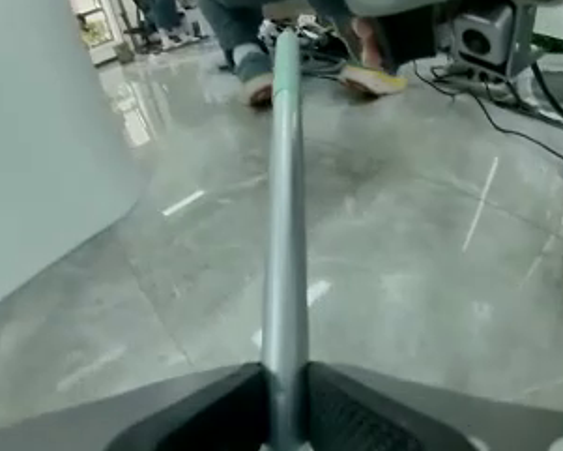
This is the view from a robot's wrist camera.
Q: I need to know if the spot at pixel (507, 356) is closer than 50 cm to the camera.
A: yes
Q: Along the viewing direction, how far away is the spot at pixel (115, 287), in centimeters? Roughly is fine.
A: 36
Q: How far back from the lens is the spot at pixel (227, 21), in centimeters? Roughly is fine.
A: 61
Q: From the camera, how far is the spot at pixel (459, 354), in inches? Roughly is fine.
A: 9
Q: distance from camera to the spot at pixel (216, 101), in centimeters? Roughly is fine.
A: 86
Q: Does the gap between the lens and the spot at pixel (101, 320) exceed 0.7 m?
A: no
